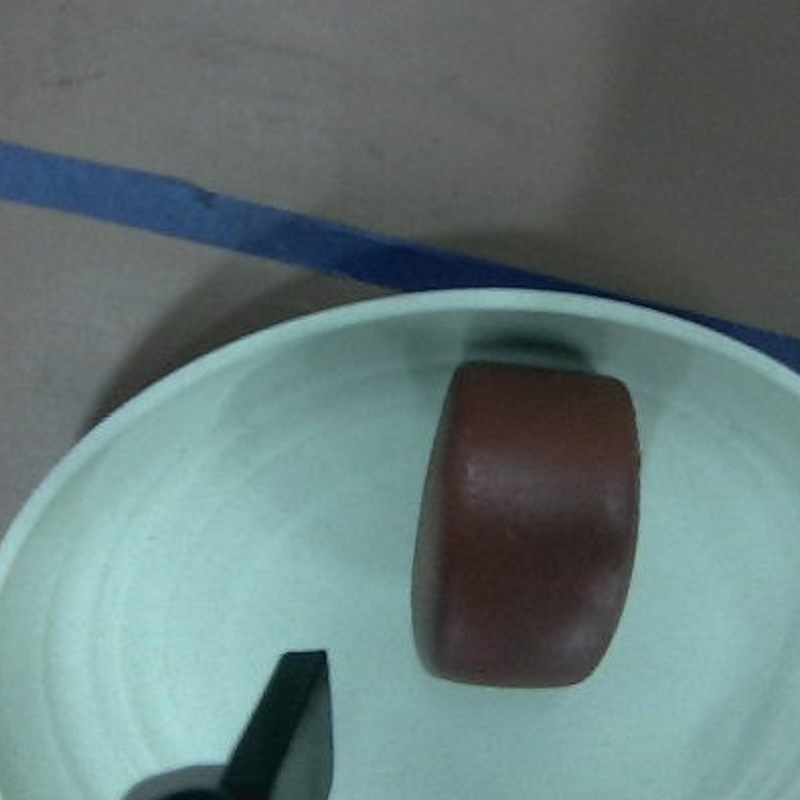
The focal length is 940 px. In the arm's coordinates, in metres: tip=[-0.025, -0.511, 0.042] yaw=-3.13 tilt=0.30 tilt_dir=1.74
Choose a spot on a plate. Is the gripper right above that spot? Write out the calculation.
Plate: at (223, 531)
Going straight down, the gripper lands at: (575, 665)
Offset right in the image ≈ -0.068 m
Offset up in the image ≈ 0.007 m
Image right, in the arm's axes = (cos(yaw), sin(yaw)) = (cos(-3.13), sin(-3.13)) = (-1.000, -0.012)
Image up, in the arm's axes = (-sin(yaw), cos(yaw)) = (0.012, -1.000)
Move = offset right × image right + offset up × image up = -0.068 × (-1.000, -0.012) + 0.007 × (0.012, -1.000) = (0.068, -0.006) m
Target = tip + move = (-0.025, -0.511) + (0.068, -0.006) = (0.043, -0.517) m
Length of the move = √(0.068² + (-0.006)²) = 0.068 m
Lined up (within 0.02 m)? 0.068 ≥ 0.02, so no
